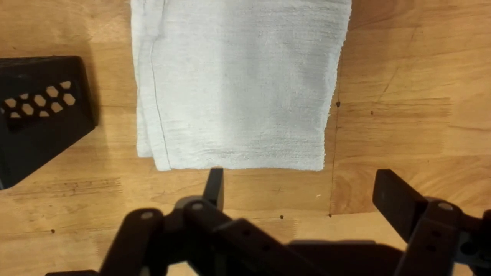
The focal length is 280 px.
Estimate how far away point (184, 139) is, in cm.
29.9
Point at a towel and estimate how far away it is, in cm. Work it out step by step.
Position in the image: (238, 84)
Edges: (136, 85), (335, 85)
Size in pixels = 335 - 136 = 199 px
Real size ~ 20.2 cm
Distance from the camera = focal length * real size / size in pixels = 280 * 20.2 / 199 = 28.4 cm
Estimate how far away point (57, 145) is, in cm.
24.7
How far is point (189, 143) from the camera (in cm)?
30.2
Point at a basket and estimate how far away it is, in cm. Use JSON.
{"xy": [42, 134], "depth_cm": 22.8}
